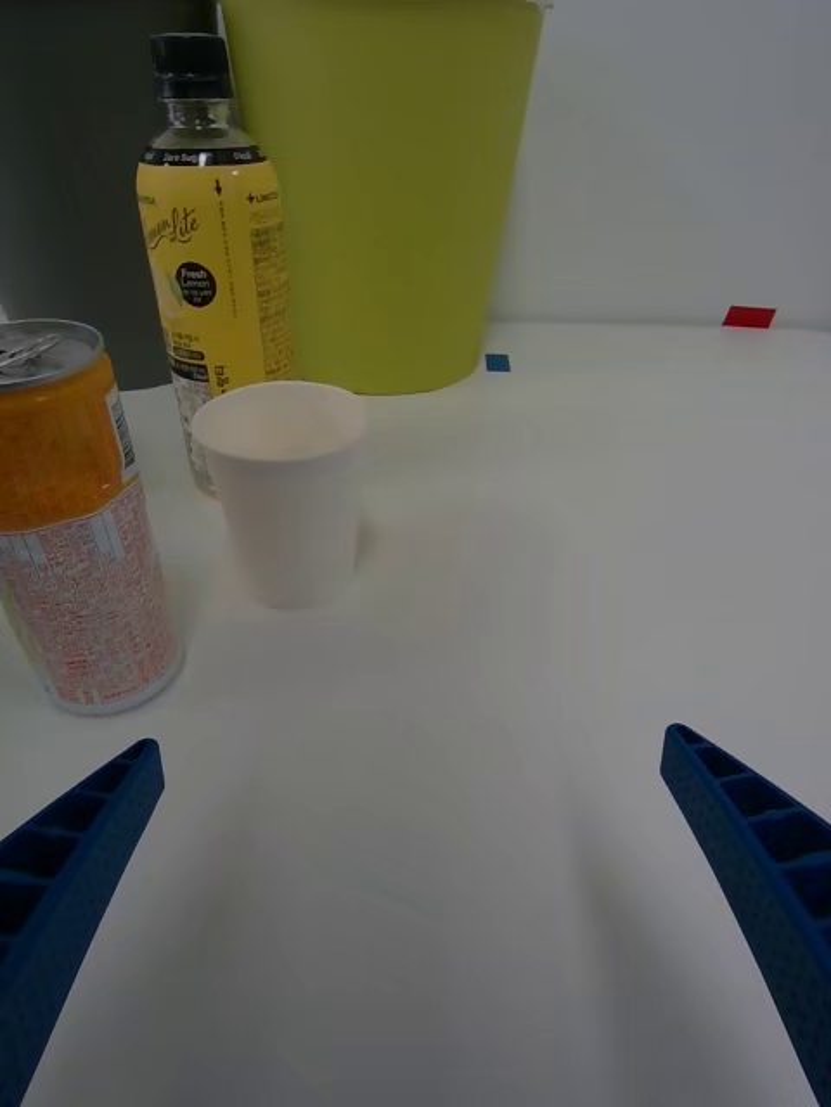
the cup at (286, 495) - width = 0.058m.
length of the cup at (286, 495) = 0.099m.
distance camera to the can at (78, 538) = 0.205m.
